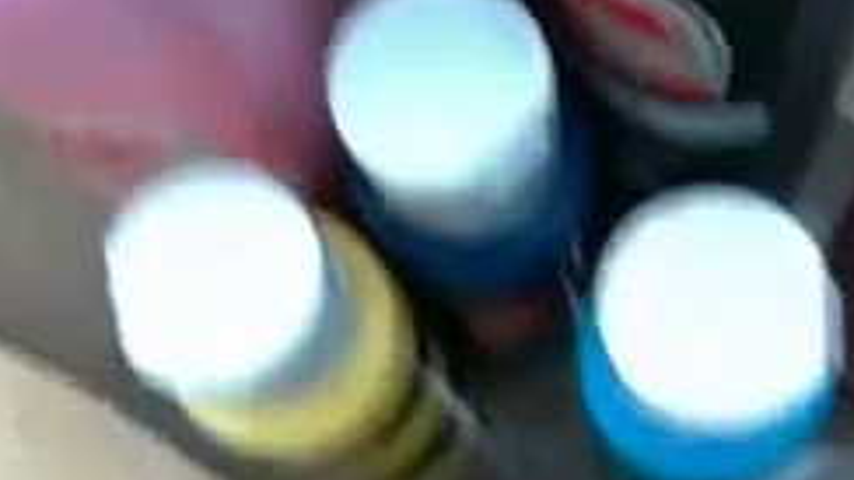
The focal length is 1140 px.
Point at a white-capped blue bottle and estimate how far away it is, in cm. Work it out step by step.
Pixel: (712, 324)
Opposite edges: (582, 341), (841, 341)
Size in the image = 841 - 582 = 259 px
True size ≈ 3.0 cm
Distance = focal length × true size / size in the image = 1140 × 3.0 / 259 = 13.2 cm
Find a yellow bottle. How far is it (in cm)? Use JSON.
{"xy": [267, 331], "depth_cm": 13.1}
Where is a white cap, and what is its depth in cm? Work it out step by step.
Pixel: (439, 57)
Opposite edges: (330, 101), (554, 101)
Size in the image = 554 - 330 = 224 px
True size ≈ 2.7 cm
Distance = focal length × true size / size in the image = 1140 × 2.7 / 224 = 13.7 cm
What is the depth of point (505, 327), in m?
0.20
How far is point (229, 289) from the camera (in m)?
0.13
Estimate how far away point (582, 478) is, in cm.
22.8
